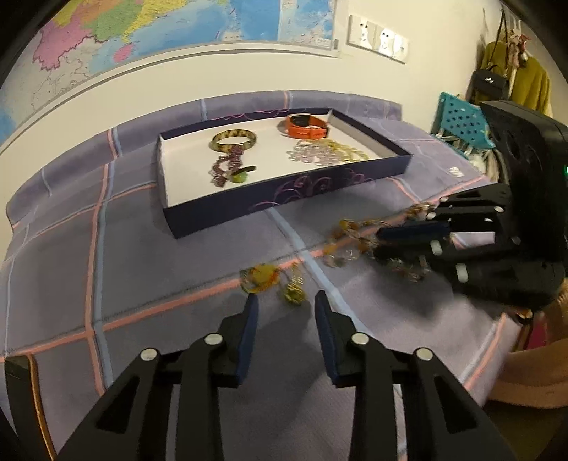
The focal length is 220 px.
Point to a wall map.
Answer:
(141, 32)

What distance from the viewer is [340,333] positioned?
0.081 m

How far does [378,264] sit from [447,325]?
7.7cm

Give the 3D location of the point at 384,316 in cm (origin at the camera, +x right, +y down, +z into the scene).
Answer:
(6.8, 4.9, 13.2)

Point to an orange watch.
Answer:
(305, 126)

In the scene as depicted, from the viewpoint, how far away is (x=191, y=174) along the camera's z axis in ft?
0.717

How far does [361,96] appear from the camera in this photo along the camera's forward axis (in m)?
0.447

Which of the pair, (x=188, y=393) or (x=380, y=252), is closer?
(x=188, y=393)

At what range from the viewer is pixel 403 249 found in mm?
140

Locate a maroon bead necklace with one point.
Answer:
(227, 166)

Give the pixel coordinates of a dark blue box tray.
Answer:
(284,198)

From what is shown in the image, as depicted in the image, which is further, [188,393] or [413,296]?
[413,296]

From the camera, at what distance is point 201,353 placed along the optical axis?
2.71 inches

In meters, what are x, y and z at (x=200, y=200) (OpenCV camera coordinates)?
(-0.062, -0.032, 0.148)

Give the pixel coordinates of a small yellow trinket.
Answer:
[262, 278]

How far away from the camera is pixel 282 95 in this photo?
36.0 centimetres

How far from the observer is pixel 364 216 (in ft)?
0.637

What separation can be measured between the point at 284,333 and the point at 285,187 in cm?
11.7

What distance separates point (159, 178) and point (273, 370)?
18.4 cm

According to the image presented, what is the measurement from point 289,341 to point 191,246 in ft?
0.328

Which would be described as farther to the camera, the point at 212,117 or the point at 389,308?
the point at 212,117

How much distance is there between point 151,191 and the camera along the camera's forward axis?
0.645ft

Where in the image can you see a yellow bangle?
(234, 140)
